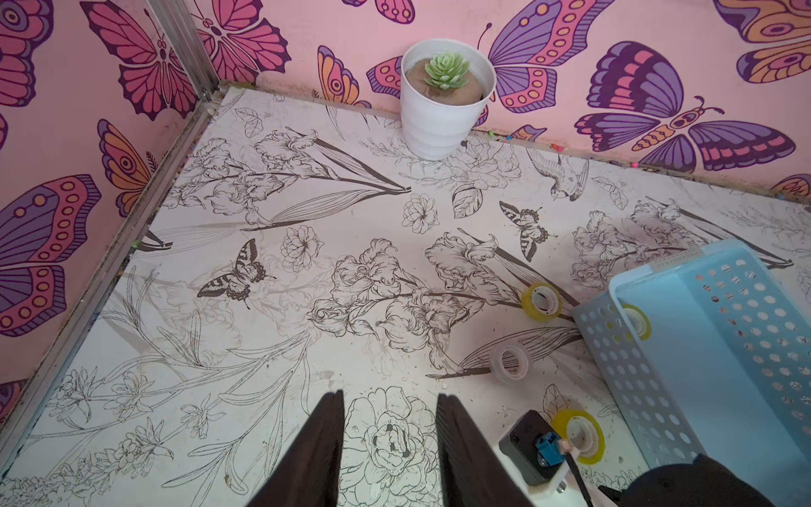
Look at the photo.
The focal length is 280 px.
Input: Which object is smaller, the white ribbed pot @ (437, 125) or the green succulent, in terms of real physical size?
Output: green succulent
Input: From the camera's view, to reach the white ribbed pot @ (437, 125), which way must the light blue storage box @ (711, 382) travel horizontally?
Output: left
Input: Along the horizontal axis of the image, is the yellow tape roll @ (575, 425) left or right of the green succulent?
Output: right
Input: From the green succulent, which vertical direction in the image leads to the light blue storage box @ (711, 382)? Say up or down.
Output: down
